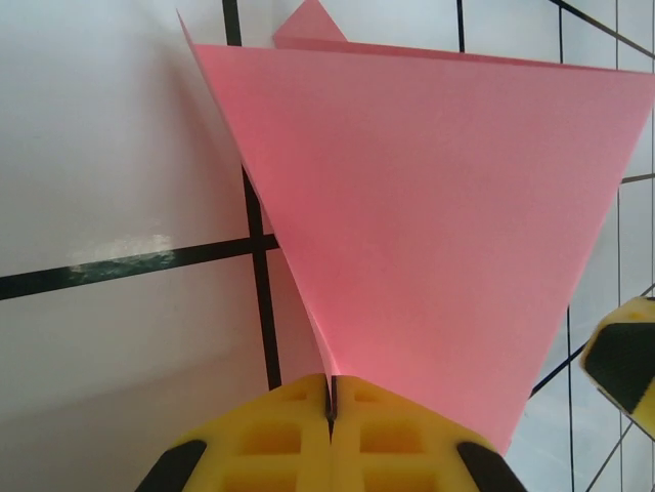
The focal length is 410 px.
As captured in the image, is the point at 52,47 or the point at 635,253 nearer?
the point at 52,47

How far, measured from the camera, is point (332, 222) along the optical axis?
0.109 m

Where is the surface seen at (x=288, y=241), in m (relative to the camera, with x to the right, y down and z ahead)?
(-0.010, -0.002, 0.106)

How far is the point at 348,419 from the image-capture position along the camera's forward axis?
0.070 meters

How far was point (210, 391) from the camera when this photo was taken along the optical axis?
95 millimetres

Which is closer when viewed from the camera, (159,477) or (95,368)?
(159,477)

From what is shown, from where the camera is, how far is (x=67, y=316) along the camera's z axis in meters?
0.076

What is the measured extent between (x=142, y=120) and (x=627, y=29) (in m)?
0.358

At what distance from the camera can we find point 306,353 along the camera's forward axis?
4.46 inches

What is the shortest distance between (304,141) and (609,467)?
1.149 feet

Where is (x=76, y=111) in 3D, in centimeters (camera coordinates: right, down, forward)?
(-4.7, -2.6, 7.6)

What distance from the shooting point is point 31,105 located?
71 millimetres

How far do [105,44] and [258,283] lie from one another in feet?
0.198

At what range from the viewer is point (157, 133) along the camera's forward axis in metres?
0.086

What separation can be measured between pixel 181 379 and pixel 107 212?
0.040m

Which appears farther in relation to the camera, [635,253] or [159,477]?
[635,253]

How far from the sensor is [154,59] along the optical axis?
8.5 cm
